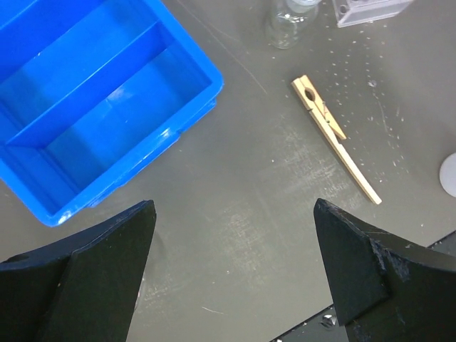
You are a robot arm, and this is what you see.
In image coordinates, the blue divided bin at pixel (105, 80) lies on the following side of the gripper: left.
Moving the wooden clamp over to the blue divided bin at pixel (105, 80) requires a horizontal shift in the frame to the left.
